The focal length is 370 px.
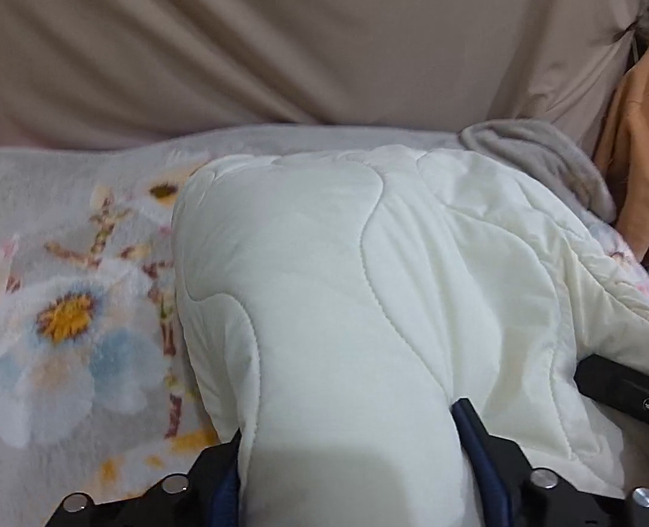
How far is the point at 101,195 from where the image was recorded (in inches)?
15.99

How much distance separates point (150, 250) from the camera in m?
0.342

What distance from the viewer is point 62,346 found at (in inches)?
9.62

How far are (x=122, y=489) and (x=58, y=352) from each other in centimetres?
13.4

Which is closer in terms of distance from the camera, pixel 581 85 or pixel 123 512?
pixel 123 512

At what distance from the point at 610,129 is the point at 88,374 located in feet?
3.021

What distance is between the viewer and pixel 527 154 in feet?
1.848

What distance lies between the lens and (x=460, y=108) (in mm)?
613

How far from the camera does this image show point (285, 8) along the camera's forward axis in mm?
398

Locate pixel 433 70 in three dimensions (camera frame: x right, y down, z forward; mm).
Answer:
(172, -329, 538)

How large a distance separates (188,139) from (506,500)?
551 millimetres

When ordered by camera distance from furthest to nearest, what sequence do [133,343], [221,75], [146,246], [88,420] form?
[221,75] → [146,246] → [133,343] → [88,420]

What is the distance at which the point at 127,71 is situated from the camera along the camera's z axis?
0.391m

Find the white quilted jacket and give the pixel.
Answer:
(358,295)

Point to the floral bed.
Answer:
(27, 312)

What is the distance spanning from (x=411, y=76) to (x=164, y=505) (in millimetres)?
623

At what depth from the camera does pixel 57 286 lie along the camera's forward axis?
293mm

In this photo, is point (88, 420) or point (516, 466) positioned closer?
point (516, 466)

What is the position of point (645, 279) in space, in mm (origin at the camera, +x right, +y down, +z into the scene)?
(550, 6, 459)
